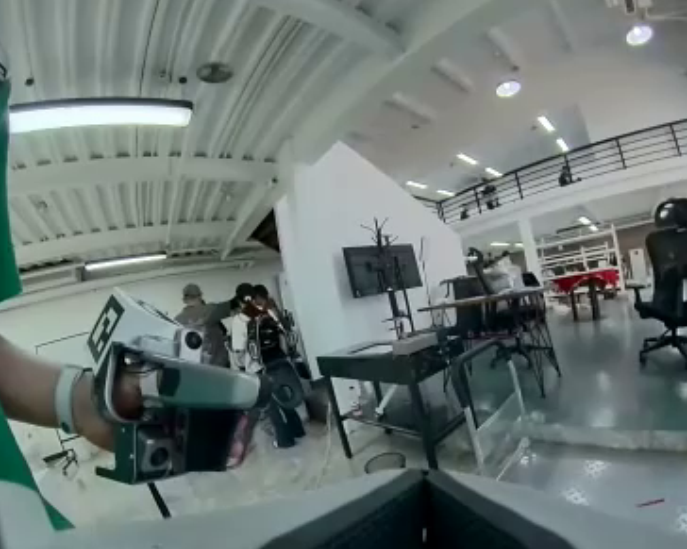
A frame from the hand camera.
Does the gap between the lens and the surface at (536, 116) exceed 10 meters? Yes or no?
no

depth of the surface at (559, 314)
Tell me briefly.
About 4.14 meters.

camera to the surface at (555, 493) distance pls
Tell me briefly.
The depth is 0.74 meters.

